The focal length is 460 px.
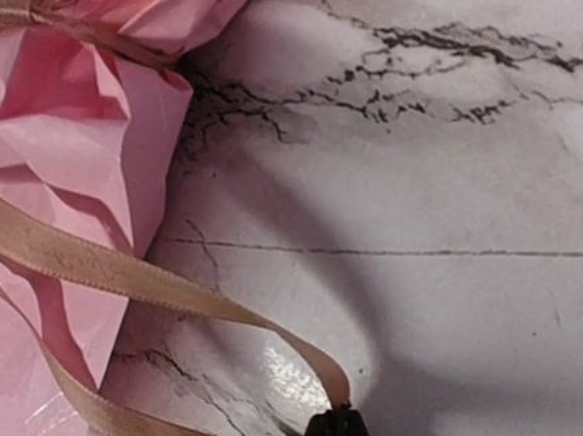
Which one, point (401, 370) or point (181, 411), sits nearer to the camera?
point (401, 370)

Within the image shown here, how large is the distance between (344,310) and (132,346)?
0.233 ft

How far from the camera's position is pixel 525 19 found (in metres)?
0.086

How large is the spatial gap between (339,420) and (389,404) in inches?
0.63

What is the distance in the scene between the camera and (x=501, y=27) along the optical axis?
0.290 feet

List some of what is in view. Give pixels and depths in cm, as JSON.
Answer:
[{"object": "tan ribbon", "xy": [58, 250], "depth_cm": 8.6}]

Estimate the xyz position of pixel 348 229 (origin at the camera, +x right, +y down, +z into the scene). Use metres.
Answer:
(0.013, 0.003, 0.104)

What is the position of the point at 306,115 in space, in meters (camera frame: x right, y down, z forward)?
(0.003, -0.025, 0.110)

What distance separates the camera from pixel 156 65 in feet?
0.341

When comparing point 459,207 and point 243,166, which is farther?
point 243,166

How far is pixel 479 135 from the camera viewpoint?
9.1 centimetres

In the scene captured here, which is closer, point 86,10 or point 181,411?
point 86,10

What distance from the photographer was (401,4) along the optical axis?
0.326 ft

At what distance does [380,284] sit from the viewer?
100 millimetres

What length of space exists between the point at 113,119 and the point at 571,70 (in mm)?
94

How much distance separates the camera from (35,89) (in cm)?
8.8

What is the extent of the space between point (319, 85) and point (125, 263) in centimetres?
6.0

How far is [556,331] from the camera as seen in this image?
8.2 cm
